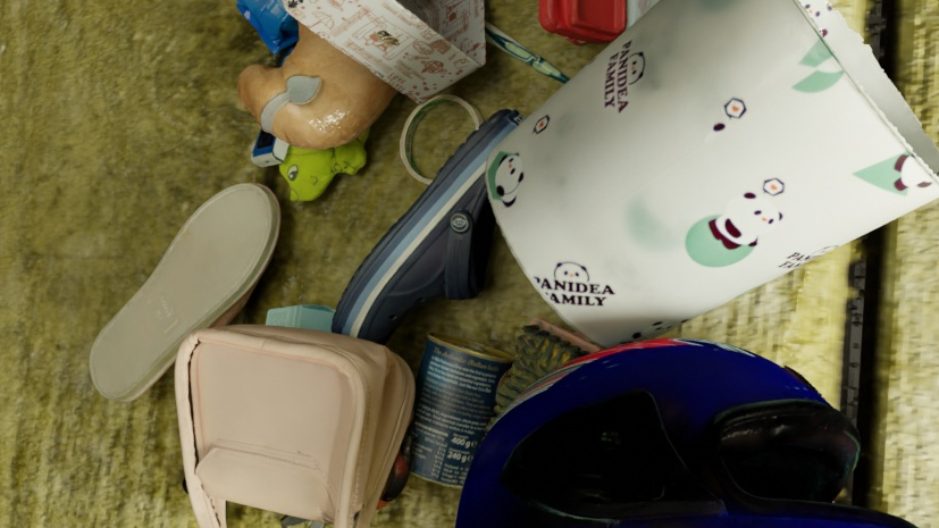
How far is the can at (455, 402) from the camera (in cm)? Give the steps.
Edge pixels: (472, 342), (430, 482)
Actual span across the view ≈ 12.1 cm
Span in the image = sqrt((472 - 430)^2 + (482 - 342)^2) = 146 px
Focal length ≈ 1040 px
Depth = focal length * actual span / span in the image = 1040 * 12.1 / 146 = 86.2 cm
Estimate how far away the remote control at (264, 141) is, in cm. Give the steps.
Edge pixels: (287, 50), (258, 167)
Actual span across the view ≈ 12.1 cm
Span in the image = sqrt((287 - 258)^2 + (167 - 50)^2) = 121 px
Depth = focal length * actual span / span in the image = 1040 * 12.1 / 121 = 104.0 cm
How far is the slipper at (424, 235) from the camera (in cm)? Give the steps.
Edge pixels: (519, 113), (334, 332)
Actual span across the view ≈ 24.6 cm
Span in the image = sqrt((519 - 334)^2 + (332 - 113)^2) = 287 px
Depth = focal length * actual span / span in the image = 1040 * 24.6 / 287 = 89.1 cm
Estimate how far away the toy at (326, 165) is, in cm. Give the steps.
Edge pixels: (279, 172), (367, 155)
Actual span across the view ≈ 8.7 cm
Span in the image = sqrt((367 - 279)^2 + (172 - 155)^2) = 90 px
Depth = focal length * actual span / span in the image = 1040 * 8.7 / 90 = 100.5 cm
